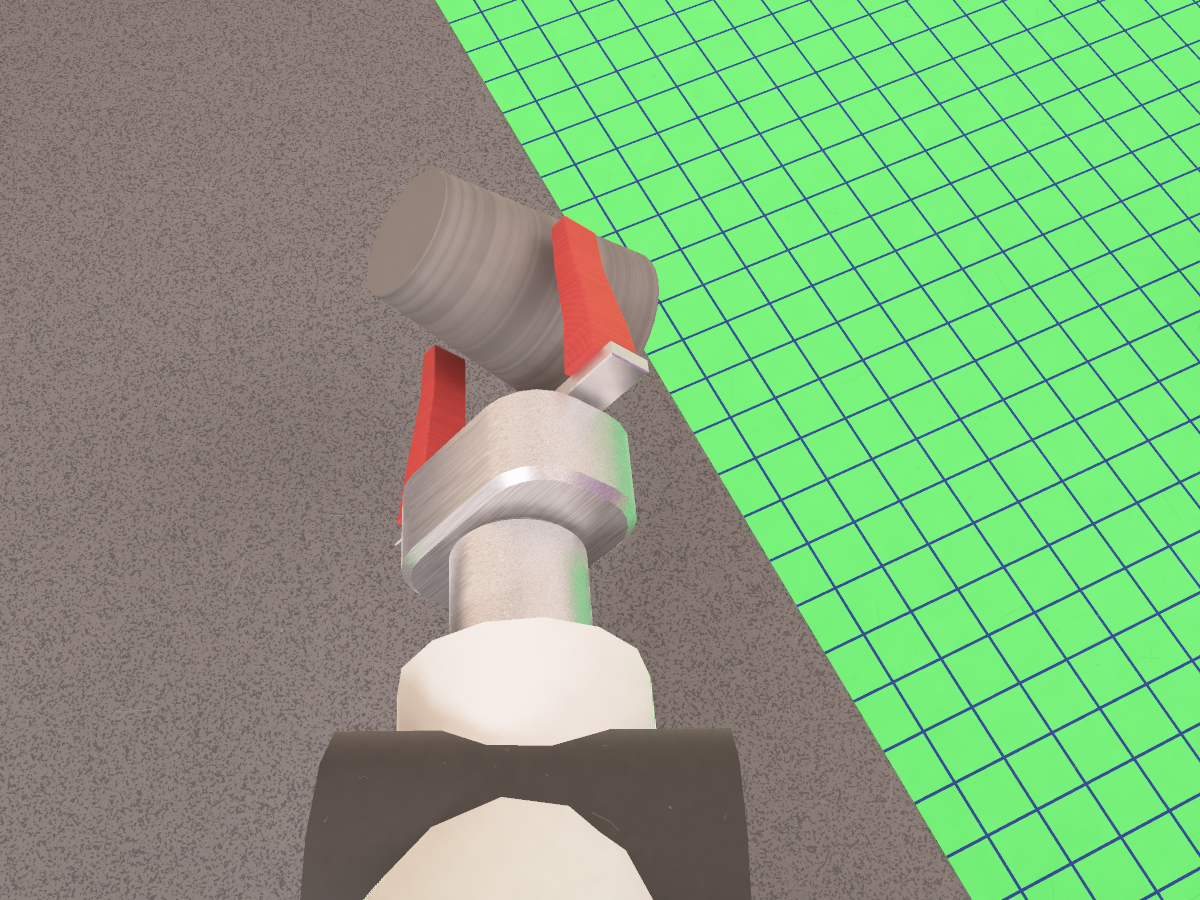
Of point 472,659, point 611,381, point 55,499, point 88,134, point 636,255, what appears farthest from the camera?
point 88,134

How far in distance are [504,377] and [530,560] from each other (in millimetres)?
125

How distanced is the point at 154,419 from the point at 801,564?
79.1 centimetres

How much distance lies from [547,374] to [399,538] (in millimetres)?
81

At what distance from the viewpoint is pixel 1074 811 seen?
47.94 inches

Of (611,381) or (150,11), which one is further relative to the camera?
(150,11)

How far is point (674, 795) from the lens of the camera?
0.352 m

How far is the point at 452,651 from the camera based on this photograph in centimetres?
39.6

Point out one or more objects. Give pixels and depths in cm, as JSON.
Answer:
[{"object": "cup", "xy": [493, 278], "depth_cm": 50.3}]

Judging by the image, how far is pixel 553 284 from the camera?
1.682ft

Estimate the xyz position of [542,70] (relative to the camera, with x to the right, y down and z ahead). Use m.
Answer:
(-0.065, -0.431, 1.619)

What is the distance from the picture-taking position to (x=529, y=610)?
417 mm

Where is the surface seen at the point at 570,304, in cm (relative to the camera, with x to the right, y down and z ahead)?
(-1.0, -4.8, 47.4)

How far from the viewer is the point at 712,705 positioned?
0.586 metres

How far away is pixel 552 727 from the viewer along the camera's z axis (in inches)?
14.78

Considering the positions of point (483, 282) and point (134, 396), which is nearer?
point (483, 282)

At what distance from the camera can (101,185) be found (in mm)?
715
